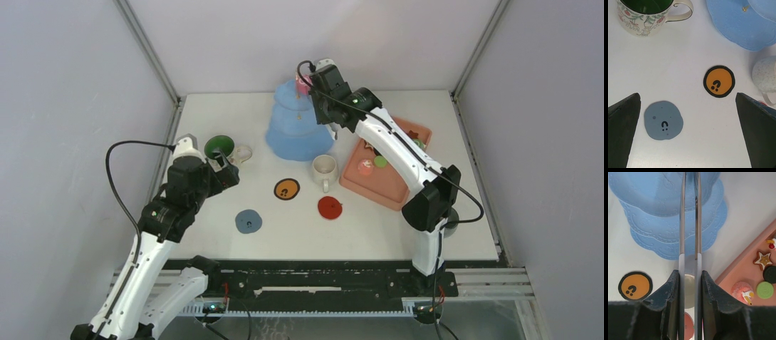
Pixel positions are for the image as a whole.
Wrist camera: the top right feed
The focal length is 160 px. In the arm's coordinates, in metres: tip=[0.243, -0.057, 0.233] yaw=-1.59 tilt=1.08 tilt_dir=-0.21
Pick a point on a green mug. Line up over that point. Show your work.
Green mug: pixel (644, 8)
Where the gripper would land: (654, 101)
Error right in the image ~ -0.032 m
Error up in the image ~ 0.211 m
Image right, in the arm's axes = (cos(yaw), sin(yaw)) = (cos(-1.59), sin(-1.59)) = (-0.019, -1.000)
Image up, in the arm's axes = (-sin(yaw), cos(yaw)) = (1.000, -0.019)
Move = error right * image right + error up * image up = -0.032 * (-0.019, -1.000) + 0.211 * (1.000, -0.019) = (0.212, 0.028) m
Goal = tip + move = (0.243, -0.057) + (0.212, 0.028) = (0.455, -0.029) m
Length of the move = sqrt(0.212**2 + 0.028**2) = 0.214 m
Lined up before the move (within 0.02 m)? 0.214 >= 0.02, so no
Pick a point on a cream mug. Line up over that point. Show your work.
Cream mug: pixel (775, 74)
Where the gripper would land: (654, 101)
Error right in the image ~ 0.262 m
Error up in the image ~ 0.060 m
Image right, in the arm's axes = (cos(yaw), sin(yaw)) = (cos(-1.59), sin(-1.59)) = (-0.019, -1.000)
Image up, in the arm's axes = (-sin(yaw), cos(yaw)) = (1.000, -0.019)
Move = error right * image right + error up * image up = 0.262 * (-0.019, -1.000) + 0.060 * (1.000, -0.019) = (0.055, -0.263) m
Goal = tip + move = (0.243, -0.057) + (0.055, -0.263) = (0.298, -0.320) m
Length of the move = sqrt(0.055**2 + (-0.263)**2) = 0.269 m
Lined up before the move (within 0.02 m)? 0.269 >= 0.02, so no
